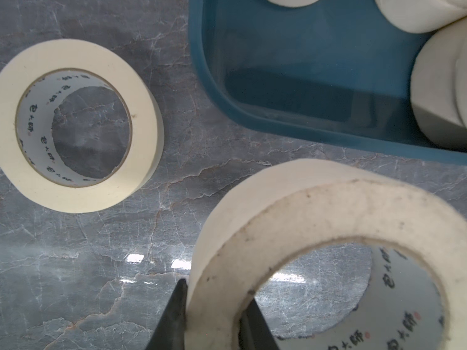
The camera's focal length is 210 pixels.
When the loose roll seen at <2, 118> is the comparison point, does the held roll seen at <328, 212> sit farther from the camera or closer to it?
closer
Compared with the loose roll seen at <2, 118>, which side is the held roll seen at <328, 212> on in the image, left or right?
right
Using the held roll seen at <328, 212> as the anchor, which vertical direction in the image is the loose roll seen at <2, 118>? Answer up or down.
up
is the loose roll seen at <2, 118> less than 6.4 cm across
No.
